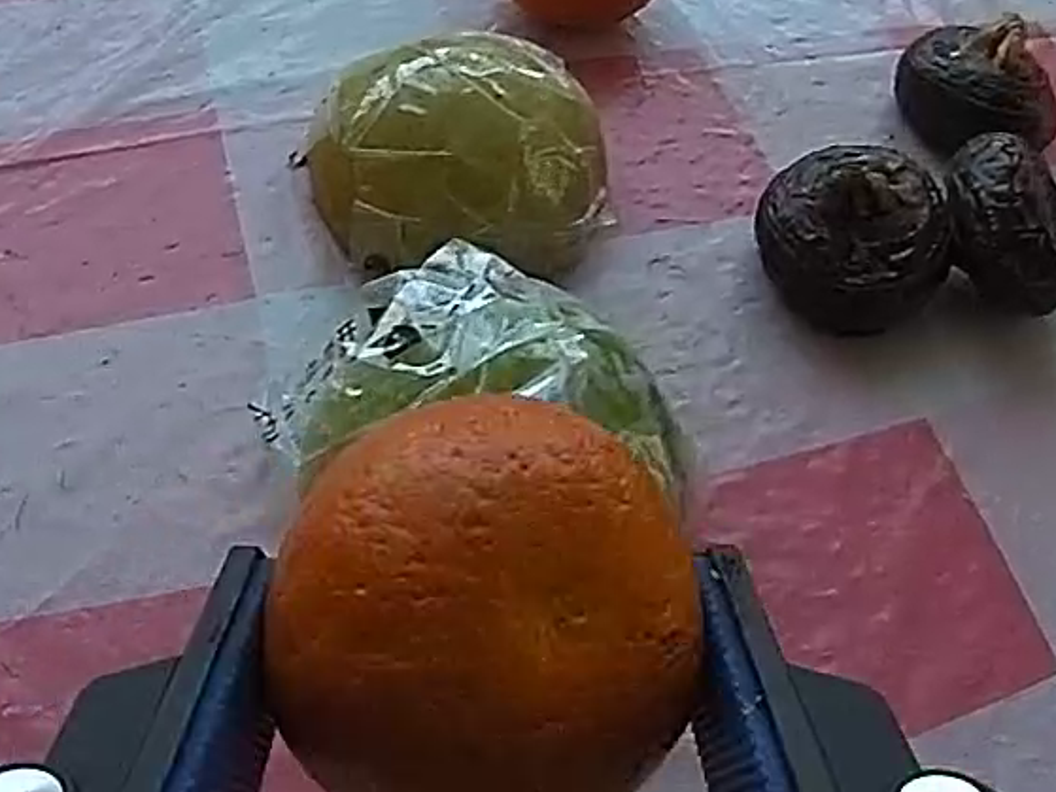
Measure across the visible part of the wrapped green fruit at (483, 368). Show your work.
Real span ≈ 5.2 cm
Edges: (305, 366), (649, 370)
Span in pixels = √((649 − 305)² + (370 − 366)²) = 344 px
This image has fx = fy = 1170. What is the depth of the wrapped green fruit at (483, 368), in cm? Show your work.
Depth = focal length × real span / span in pixels = 1170 × 5.2 / 344 = 17.7 cm
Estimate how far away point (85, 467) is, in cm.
18.7
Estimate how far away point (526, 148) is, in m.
0.213
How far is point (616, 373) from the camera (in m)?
0.169
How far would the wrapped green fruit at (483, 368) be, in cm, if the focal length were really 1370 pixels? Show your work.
Depth = focal length × real span / span in pixels = 1370 × 5.2 / 344 = 20.7 cm
